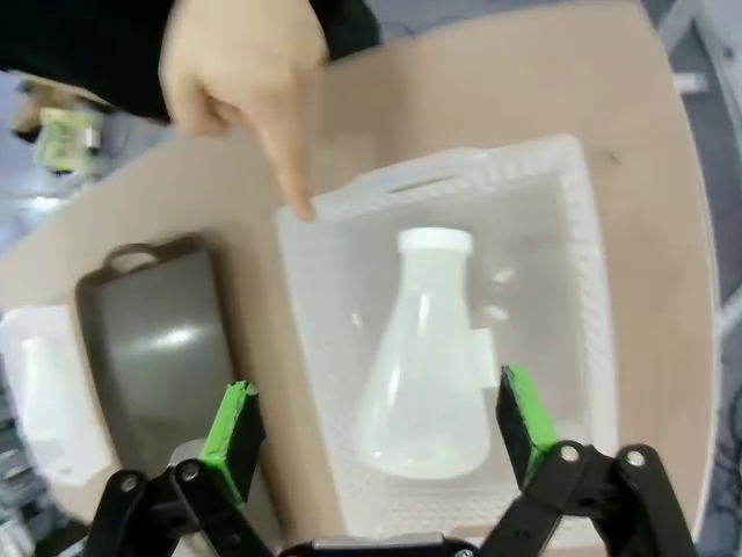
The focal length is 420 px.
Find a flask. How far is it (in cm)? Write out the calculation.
Position in the image: (426, 371)
Endpoints: (422, 229), (422, 478)
Apparent size = 478 − 229 = 249 px
Real size ≈ 16.9 cm
Depth = focal length × real size / apparent size = 420 × 16.9 / 249 = 28.5 cm
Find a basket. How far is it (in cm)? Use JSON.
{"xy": [539, 313], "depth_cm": 31.1}
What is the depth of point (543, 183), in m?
0.30
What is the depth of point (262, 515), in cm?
43.9
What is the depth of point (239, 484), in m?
0.10
